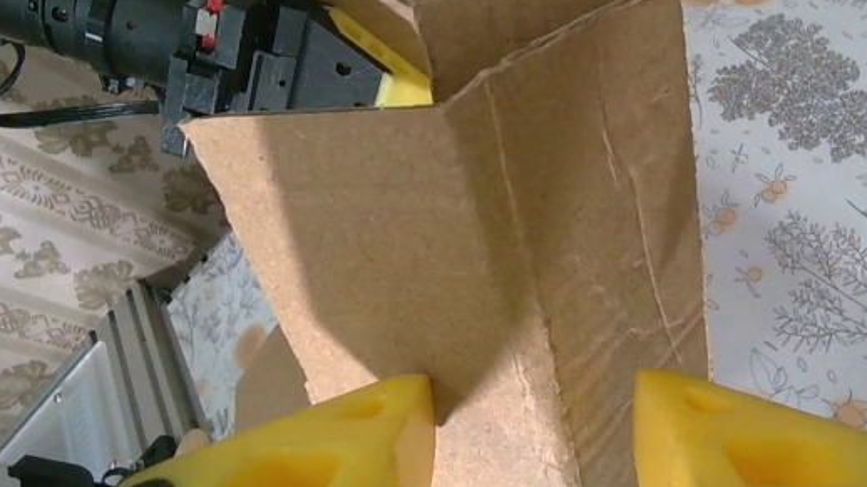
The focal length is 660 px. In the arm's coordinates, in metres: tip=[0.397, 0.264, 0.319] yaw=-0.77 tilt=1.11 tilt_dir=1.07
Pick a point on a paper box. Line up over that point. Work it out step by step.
Paper box: at (492, 241)
Going straight down, the gripper lands at: (533, 402)
Error right in the image ≈ 0.009 m, after correcting for the viewing angle (in raw pixels, the point is left of the landing spot)
Error up in the image ≈ 0.010 m
Image right, in the arm's axes = (cos(yaw), sin(yaw)) = (cos(-0.77), sin(-0.77)) = (0.718, -0.696)
Image up, in the arm's axes = (-sin(yaw), cos(yaw)) = (0.696, 0.718)
Move = error right × image right + error up × image up = 0.009 × (0.718, -0.696) + 0.010 × (0.696, 0.718) = (0.013, 0.001) m
Goal = tip + move = (0.397, 0.264) + (0.013, 0.001) = (0.410, 0.265) m
Distance to move = √(0.013² + 0.001²) = 0.013 m
Lined up to begin with (within 0.02 m)? 0.013 < 0.02, so yes
